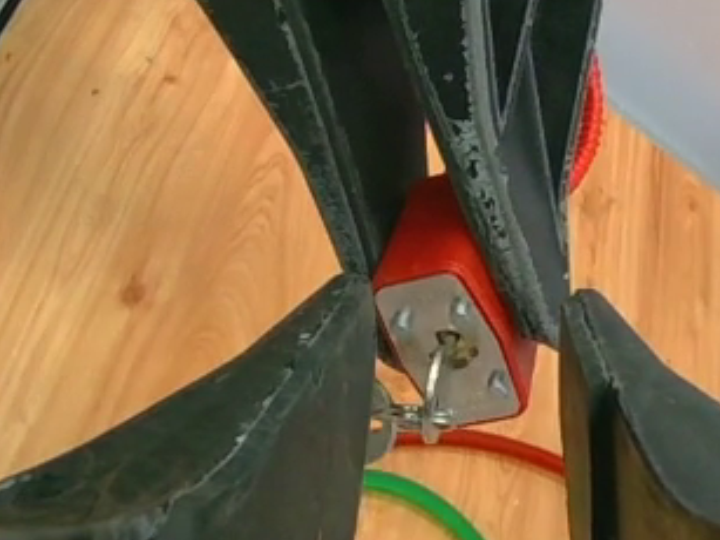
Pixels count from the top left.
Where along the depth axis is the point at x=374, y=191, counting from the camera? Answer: That's 16.7 cm.
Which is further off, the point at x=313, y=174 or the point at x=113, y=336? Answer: The point at x=113, y=336 is farther.
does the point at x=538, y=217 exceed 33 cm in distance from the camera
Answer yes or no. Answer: No.
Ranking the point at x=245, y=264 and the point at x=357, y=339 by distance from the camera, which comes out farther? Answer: The point at x=245, y=264 is further.
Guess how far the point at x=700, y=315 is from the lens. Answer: Roughly 83.1 cm.
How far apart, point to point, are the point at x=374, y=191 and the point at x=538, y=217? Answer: Somewhere around 2.8 cm.
